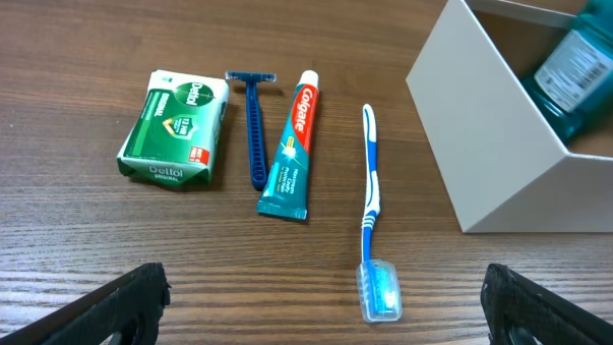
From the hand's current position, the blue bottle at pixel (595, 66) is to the right.
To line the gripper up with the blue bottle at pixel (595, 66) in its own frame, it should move 24.1 cm to the right and 2.1 cm up.
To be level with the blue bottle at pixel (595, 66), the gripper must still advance 23.0 cm.
